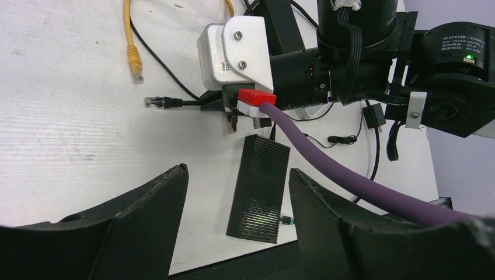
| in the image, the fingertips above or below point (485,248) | above |
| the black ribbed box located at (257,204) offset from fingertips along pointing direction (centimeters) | 7 |
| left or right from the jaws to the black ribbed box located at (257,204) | right |
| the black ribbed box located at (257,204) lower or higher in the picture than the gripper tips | lower |
